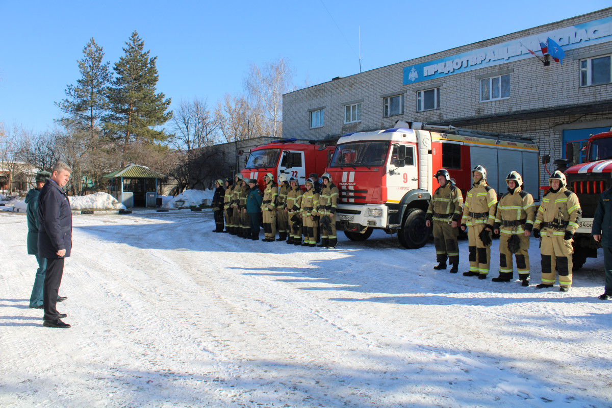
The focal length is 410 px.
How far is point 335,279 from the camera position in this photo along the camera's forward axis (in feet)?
23.3

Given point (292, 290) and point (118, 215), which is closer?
point (292, 290)

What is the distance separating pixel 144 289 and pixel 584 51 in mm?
17534

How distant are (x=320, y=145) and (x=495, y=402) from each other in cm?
1301

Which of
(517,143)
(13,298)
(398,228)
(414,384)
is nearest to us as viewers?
(414,384)

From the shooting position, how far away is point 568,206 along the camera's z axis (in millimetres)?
6215

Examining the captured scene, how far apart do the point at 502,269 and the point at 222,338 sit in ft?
16.5

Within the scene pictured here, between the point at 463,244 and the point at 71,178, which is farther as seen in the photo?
the point at 71,178

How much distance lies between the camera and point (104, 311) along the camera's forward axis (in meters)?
5.32

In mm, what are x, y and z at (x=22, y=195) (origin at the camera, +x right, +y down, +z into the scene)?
(-22628, -712, 32688)

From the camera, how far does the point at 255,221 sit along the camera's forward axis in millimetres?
12586

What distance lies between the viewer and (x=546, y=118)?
1673 centimetres

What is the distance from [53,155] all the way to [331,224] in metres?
28.3

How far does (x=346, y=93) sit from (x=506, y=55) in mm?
9631

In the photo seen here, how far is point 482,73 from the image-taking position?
1881 cm

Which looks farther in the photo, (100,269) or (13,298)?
(100,269)

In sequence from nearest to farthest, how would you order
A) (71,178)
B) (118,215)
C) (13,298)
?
(13,298) < (118,215) < (71,178)

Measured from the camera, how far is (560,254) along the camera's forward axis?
20.6 ft

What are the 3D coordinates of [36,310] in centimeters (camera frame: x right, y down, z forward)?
(-349, 138, 532)

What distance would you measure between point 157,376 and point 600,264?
8.96m

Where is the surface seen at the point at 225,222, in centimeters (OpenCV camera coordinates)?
(-282, 65, 1438)

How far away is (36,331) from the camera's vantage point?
14.9 feet

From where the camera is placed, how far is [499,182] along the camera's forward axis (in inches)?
505
